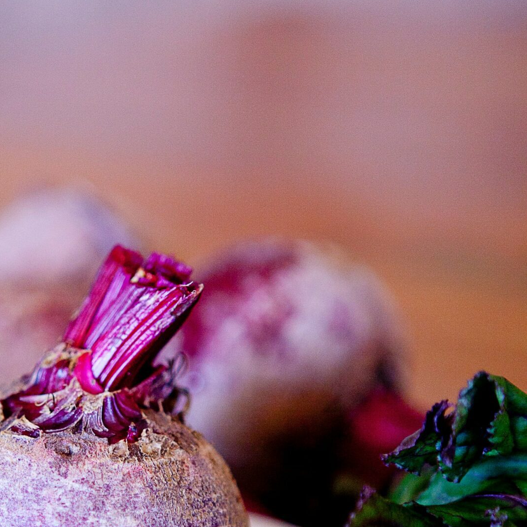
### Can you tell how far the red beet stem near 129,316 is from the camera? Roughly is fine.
42 cm

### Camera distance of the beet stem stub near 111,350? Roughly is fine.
42 cm

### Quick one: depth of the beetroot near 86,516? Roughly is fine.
40 cm

